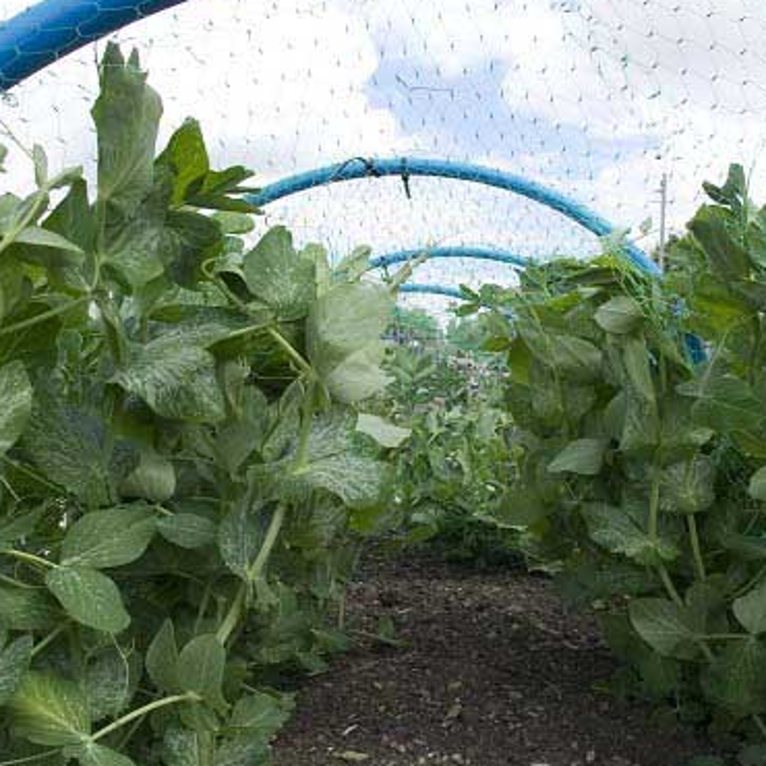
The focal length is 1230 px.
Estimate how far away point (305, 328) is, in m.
0.833
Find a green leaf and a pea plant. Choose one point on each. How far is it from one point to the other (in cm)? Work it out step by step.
Green leaf: pixel (125, 129), depth ≈ 70.1 cm
Pea plant: pixel (1, 491), depth ≈ 75.5 cm
Offset in the image plane ≈ 22.5 cm
Depth offset = 75.5 - 70.1 = 5.4 cm
Straight-line distance = sqrt(offset in the image plane^2 + depth offset^2) = sqrt(22.5^2 + 5.4^2) = 23.1 cm
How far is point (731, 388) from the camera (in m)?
0.882
